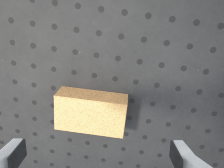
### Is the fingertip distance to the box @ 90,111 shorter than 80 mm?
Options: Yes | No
No

